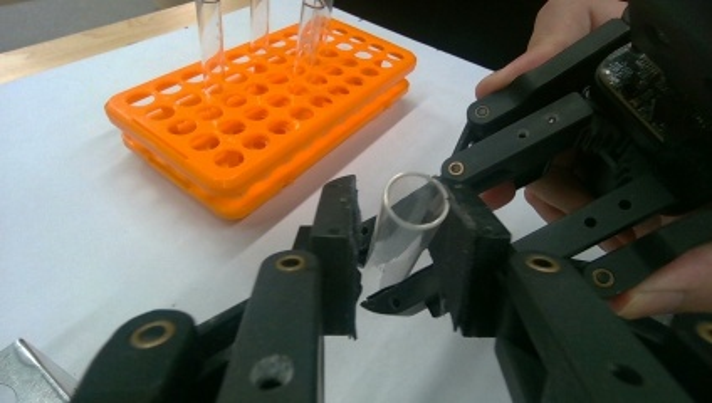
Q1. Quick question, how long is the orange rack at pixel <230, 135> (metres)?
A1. Approximately 0.241 m

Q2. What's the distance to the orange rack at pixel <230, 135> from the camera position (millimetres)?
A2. Approximately 252 mm

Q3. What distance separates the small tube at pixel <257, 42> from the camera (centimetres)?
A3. Approximately 31.8 cm

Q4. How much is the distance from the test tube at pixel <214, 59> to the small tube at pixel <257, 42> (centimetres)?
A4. Approximately 7.6 cm

